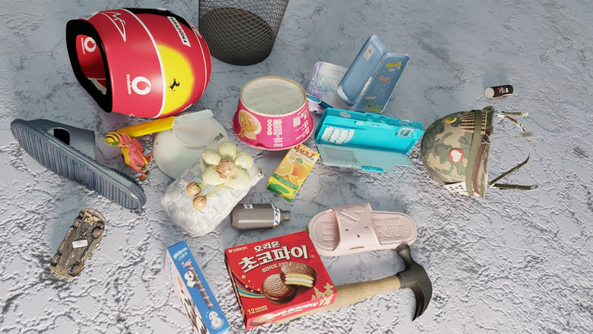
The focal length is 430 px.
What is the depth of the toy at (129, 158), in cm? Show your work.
Opposite edges: (107, 133), (146, 177)
True size ~ 10.7 cm
Size in pixels = sqrt((146 - 107)**2 + (177 - 133)**2) = 59 px
Depth = focal length * true size / size in pixels = 430 * 10.7 / 59 = 78.0 cm
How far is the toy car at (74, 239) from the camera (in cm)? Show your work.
Opposite edges: (98, 211), (60, 276)
True size ~ 12.0 cm
Size in pixels = sqrt((98 - 60)**2 + (276 - 211)**2) = 75 px
Depth = focal length * true size / size in pixels = 430 * 12.0 / 75 = 68.8 cm
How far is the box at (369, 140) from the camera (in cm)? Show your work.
Opposite edges: (315, 131), (414, 145)
True size ~ 21.7 cm
Size in pixels = sqrt((414 - 315)**2 + (145 - 131)**2) = 100 px
Depth = focal length * true size / size in pixels = 430 * 21.7 / 100 = 93.3 cm
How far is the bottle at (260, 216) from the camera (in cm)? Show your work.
Opposite edges: (230, 216), (291, 216)
True size ~ 11.3 cm
Size in pixels = 291 - 230 = 61 px
Depth = focal length * true size / size in pixels = 430 * 11.3 / 61 = 79.7 cm
